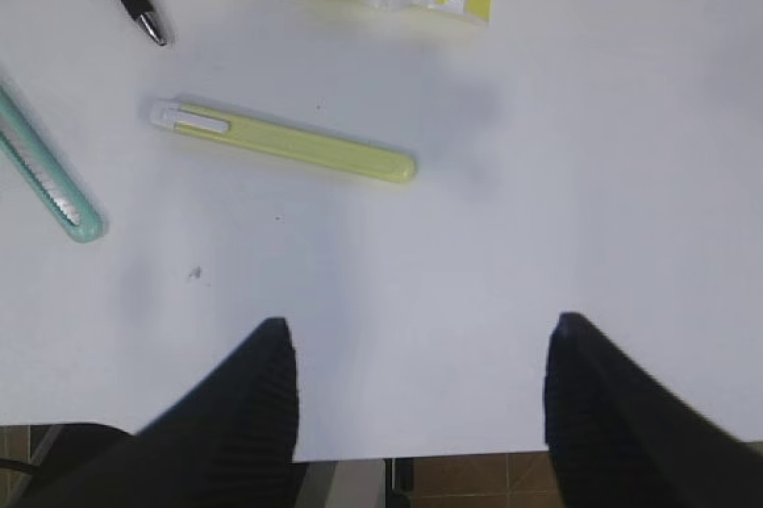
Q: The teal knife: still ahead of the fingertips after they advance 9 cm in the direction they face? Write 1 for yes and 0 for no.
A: 1
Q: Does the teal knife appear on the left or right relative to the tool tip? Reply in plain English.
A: Relative to the end effector, the teal knife falls on the left.
